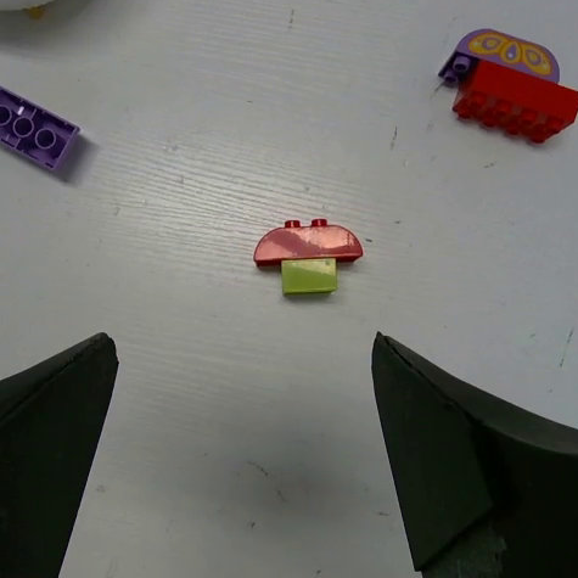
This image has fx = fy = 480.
Toward the yellow-green brick at [309, 278]: must the purple brick at [24, 125] shift left or right in the frame?

right

Down or up in the picture: which way must the yellow-green brick at [309, 278] go to end up at the purple brick at [24, 125]?

up

